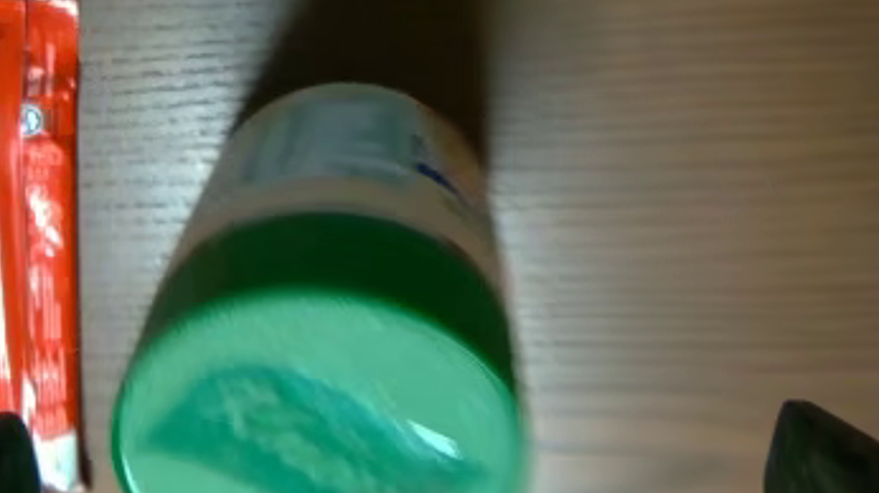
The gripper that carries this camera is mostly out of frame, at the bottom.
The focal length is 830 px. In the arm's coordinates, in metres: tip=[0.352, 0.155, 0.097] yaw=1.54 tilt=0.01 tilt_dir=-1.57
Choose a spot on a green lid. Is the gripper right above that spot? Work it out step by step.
Green lid: pixel (321, 443)
Where the gripper would land: (391, 349)
Gap right in the image ≈ -0.011 m
Gap up in the image ≈ -0.016 m
Image right, in the arm's axes = (cos(yaw), sin(yaw)) = (cos(1.54), sin(1.54)) = (0.031, 1.000)
Image up, in the arm's axes = (-sin(yaw), cos(yaw)) = (-1.000, 0.031)
Move = gap right × image right + gap up × image up = -0.011 × (0.031, 1.000) + (-0.016) × (-1.000, 0.031) = (0.016, -0.011) m
New position = tip + move = (0.352, 0.155) + (0.016, -0.011) = (0.368, 0.144) m
Length of the move = √(0.016² + (-0.011)²) = 0.019 m
Lined up (within 0.02 m)? 0.019 < 0.02, so yes
